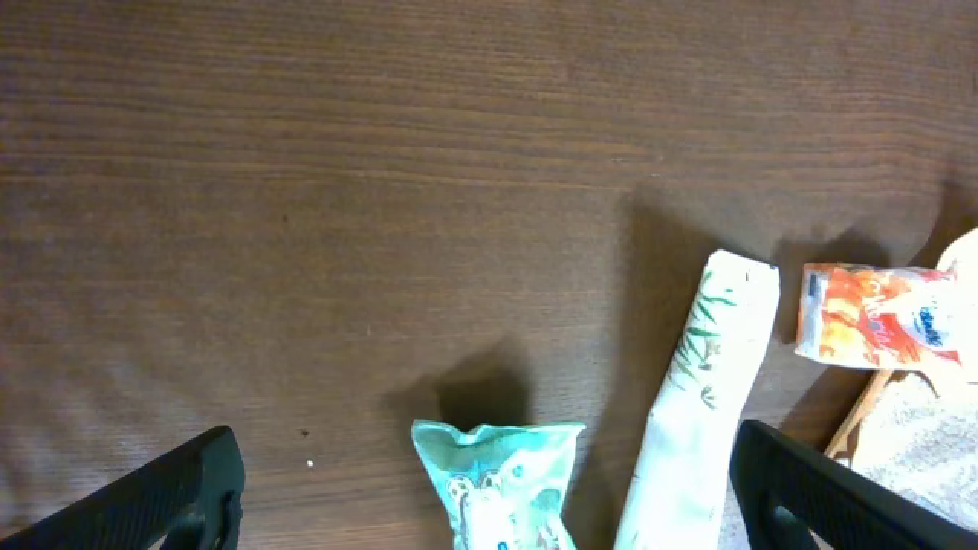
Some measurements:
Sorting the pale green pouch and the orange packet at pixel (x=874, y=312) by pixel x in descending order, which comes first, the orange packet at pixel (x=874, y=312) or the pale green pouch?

The orange packet

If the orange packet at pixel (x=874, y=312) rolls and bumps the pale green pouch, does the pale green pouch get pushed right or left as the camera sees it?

Left

